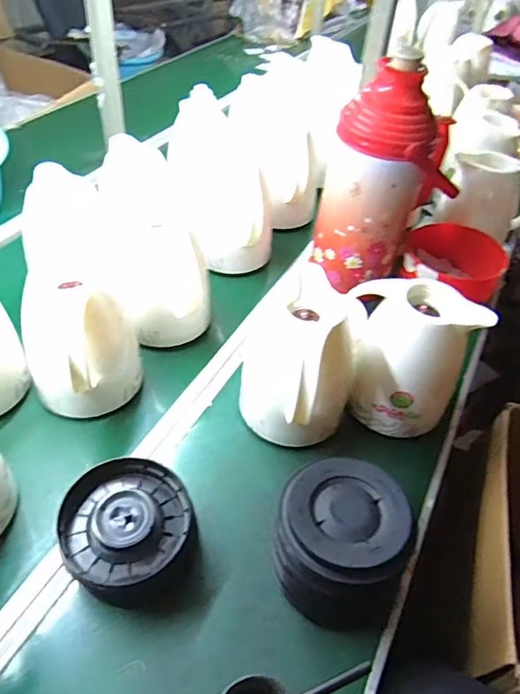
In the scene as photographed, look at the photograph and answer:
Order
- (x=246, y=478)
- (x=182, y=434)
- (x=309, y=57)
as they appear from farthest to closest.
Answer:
(x=309, y=57)
(x=182, y=434)
(x=246, y=478)

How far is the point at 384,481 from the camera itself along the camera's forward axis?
54.8cm

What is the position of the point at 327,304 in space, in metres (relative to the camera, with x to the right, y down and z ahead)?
(0.085, -0.054, 0.651)

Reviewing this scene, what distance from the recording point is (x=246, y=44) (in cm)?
208.3

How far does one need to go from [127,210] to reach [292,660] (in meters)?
0.68

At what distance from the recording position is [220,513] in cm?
63.1

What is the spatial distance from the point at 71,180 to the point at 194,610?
649 mm

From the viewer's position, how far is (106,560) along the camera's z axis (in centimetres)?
53.4

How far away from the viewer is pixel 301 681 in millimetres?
514

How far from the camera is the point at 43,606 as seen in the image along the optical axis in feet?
1.77

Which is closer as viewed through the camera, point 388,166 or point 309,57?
point 388,166

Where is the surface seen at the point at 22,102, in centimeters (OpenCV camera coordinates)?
(-68.7, -70.5, 150.0)

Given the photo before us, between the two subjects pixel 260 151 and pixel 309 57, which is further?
pixel 309 57

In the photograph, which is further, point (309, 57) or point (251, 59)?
point (251, 59)

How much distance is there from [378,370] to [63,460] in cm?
43.3

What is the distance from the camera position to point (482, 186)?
0.93 meters

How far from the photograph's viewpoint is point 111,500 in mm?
559

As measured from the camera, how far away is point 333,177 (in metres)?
0.83

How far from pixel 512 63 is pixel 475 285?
5.064 feet

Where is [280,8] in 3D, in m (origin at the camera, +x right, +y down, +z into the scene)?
(0.085, -1.424, 2.184)

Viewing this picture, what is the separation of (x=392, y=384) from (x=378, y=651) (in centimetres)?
29.8

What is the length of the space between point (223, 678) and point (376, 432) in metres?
0.35

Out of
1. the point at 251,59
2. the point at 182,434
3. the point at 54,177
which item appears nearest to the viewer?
the point at 182,434
